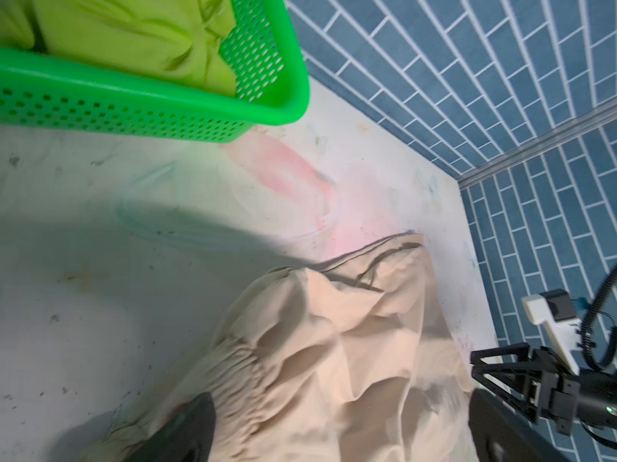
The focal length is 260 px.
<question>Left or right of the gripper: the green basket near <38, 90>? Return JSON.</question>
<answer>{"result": "left"}</answer>
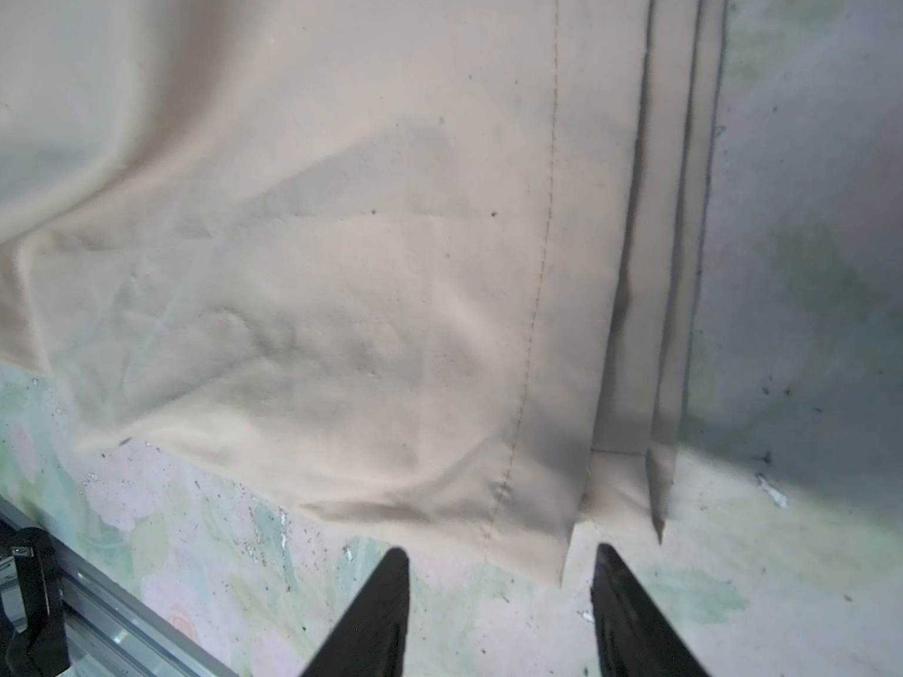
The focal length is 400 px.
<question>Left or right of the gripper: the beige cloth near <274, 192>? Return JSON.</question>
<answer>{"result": "left"}</answer>
